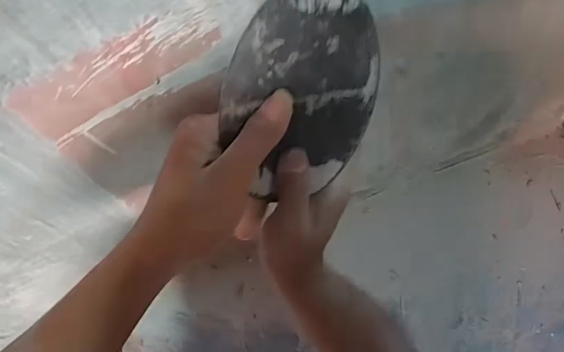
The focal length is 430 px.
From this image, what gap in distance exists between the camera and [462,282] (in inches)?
23.64

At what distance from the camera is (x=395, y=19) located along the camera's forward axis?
1.189ft

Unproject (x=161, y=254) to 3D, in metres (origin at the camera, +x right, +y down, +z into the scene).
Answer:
(-0.072, 0.047, 0.246)

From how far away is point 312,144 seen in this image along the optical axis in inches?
11.68

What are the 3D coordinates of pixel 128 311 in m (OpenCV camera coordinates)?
(-0.094, 0.083, 0.242)

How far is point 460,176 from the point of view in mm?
669

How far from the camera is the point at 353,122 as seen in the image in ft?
0.99

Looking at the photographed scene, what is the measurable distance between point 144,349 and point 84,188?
37.2 centimetres

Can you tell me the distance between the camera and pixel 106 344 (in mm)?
234

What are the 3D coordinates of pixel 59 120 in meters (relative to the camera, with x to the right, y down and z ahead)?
(-0.184, -0.053, 0.325)

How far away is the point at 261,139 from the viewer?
26.2 centimetres

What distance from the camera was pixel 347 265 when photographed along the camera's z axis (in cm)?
64.4

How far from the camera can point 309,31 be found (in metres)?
0.25
